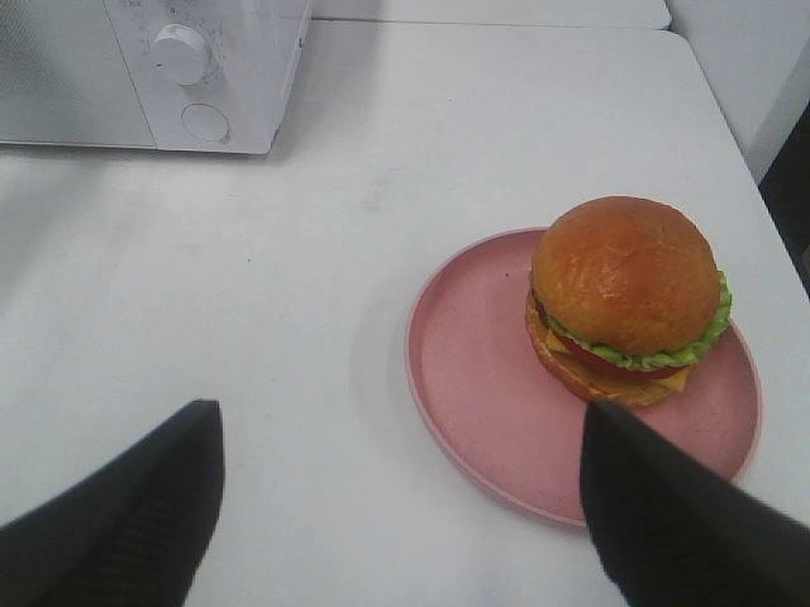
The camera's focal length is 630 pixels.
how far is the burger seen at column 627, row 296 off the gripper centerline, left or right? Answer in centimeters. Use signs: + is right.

12.1

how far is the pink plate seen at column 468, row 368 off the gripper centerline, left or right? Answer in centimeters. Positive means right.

4.6

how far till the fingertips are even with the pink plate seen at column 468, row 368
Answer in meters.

0.254

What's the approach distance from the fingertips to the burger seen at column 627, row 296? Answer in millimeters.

205

